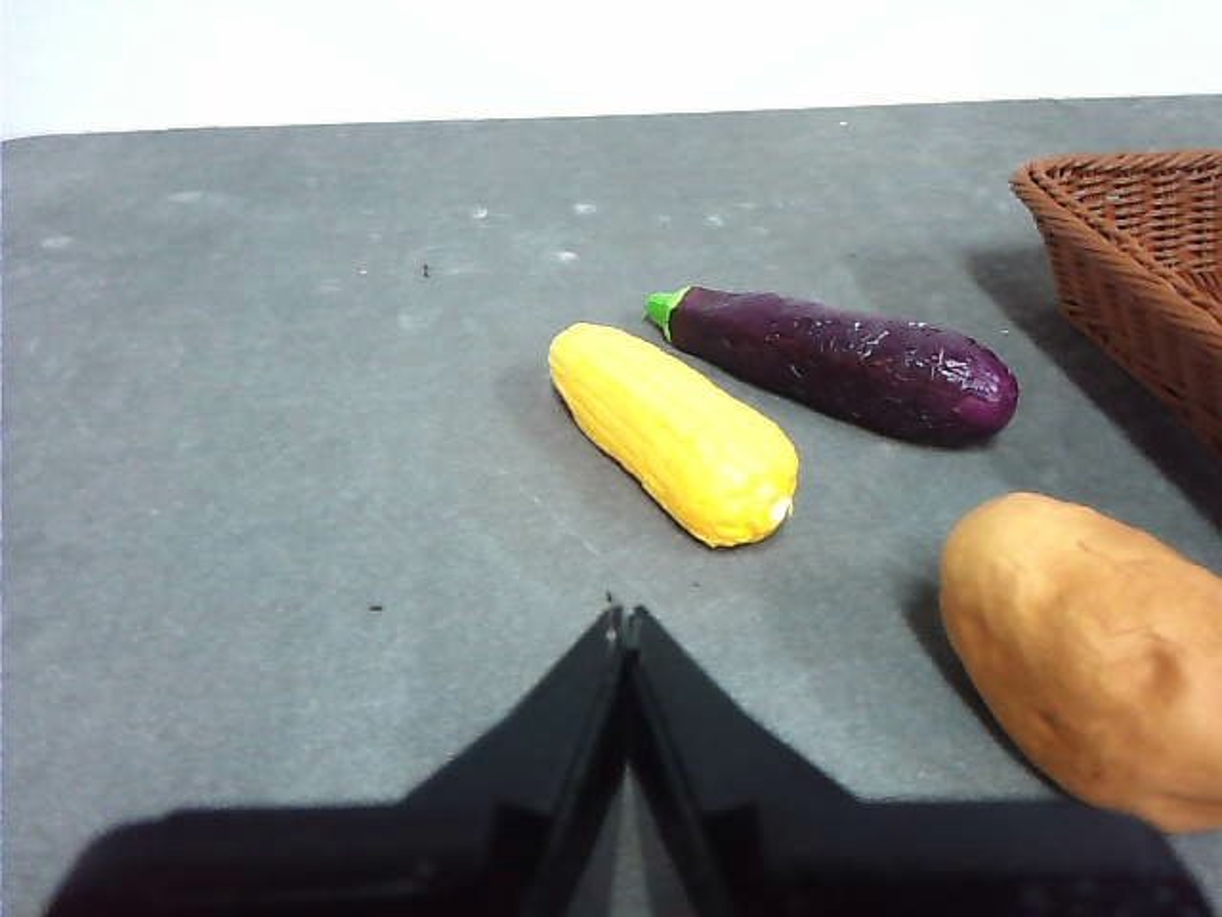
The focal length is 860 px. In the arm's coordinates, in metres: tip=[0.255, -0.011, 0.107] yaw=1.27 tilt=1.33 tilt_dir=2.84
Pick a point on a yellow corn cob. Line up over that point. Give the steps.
Yellow corn cob: pixel (674, 430)
Spot straight below the gripper: below the picture
Offset right in the picture ≈ 0.017 m
Offset up in the picture ≈ 0.147 m
Picture right, in the arm's axes = (cos(yaw), sin(yaw)) = (cos(1.27), sin(1.27)) = (0.296, 0.955)
Picture up, in the arm's axes = (-sin(yaw), cos(yaw)) = (-0.955, 0.296)
Move = offset right · picture right + offset up · picture up = 0.017 · (0.296, 0.955) + 0.147 · (-0.955, 0.296) = (-0.135, 0.060) m
New position = tip + move = (0.255, -0.011) + (-0.135, 0.060) = (0.120, 0.049) m
Distance to move = √((-0.135)² + 0.060²) = 0.148 m
Already lined up (within 0.02 m)? 0.148 ≥ 0.02, so no
